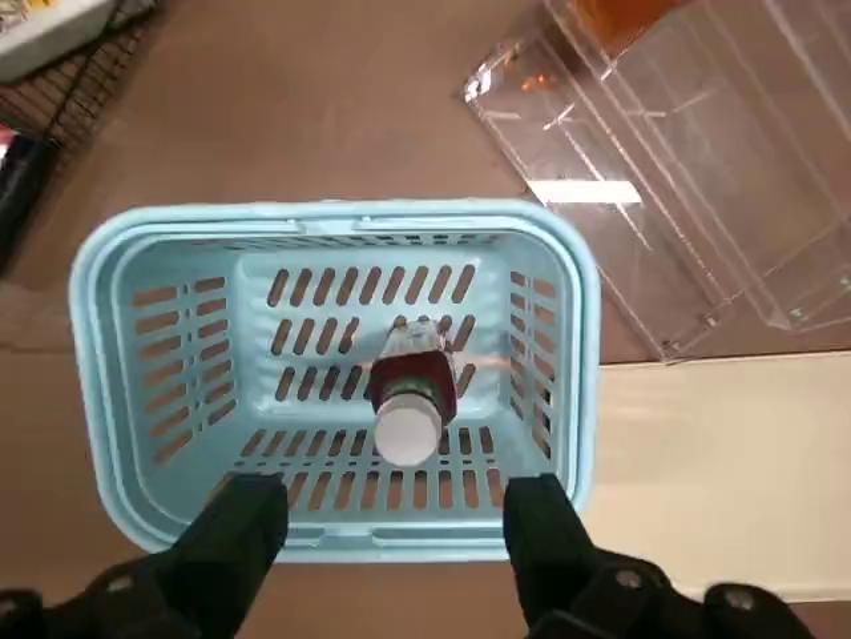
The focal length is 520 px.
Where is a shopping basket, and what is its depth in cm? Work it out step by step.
Position in the image: (333, 212)
Edges: (81, 387), (597, 377)
Apparent size = √((597 - 81)² + (387 - 377)²) = 516 px
Real size ≈ 32.2 cm
Depth = focal length × real size / apparent size = 520 × 32.2 / 516 = 32.4 cm
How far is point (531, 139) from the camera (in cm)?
46.1
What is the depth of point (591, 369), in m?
0.315
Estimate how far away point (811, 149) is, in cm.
45.8
